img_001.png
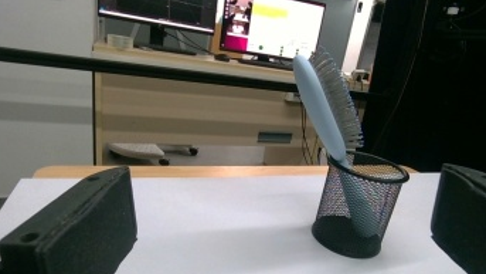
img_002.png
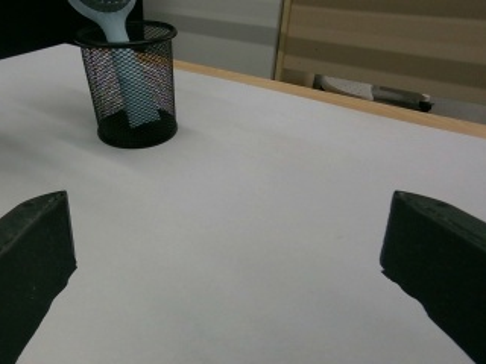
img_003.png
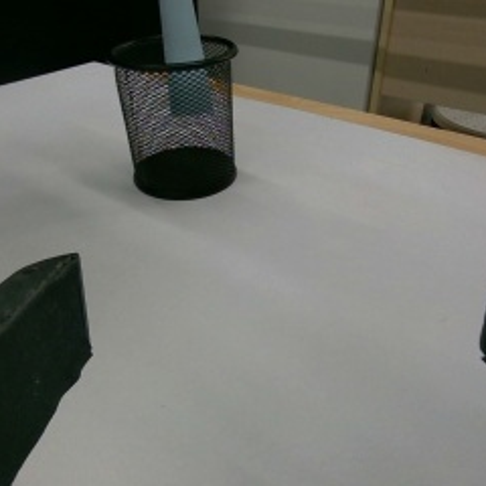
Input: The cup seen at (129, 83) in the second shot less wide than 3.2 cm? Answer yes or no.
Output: no
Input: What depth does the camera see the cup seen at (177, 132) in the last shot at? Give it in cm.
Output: 30.2 cm
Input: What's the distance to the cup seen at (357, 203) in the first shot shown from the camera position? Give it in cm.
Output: 32.1 cm
